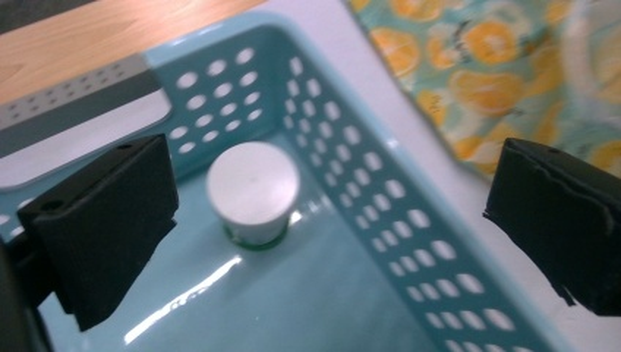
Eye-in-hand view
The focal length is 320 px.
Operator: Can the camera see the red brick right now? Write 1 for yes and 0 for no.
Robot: 0
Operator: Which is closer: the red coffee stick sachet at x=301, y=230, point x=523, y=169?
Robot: no red coffee stick sachet in this image
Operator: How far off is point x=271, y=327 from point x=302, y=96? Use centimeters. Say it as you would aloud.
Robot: twelve centimetres
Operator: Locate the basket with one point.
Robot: x=352, y=182
